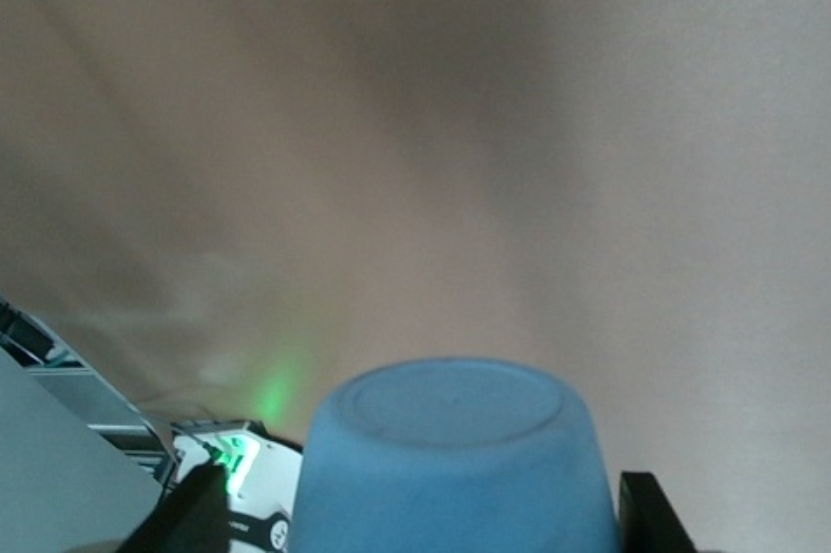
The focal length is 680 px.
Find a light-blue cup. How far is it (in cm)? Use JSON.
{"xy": [454, 538], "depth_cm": 12.4}
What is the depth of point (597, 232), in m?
0.560
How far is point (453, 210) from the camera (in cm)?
56.8
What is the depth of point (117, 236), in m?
0.676
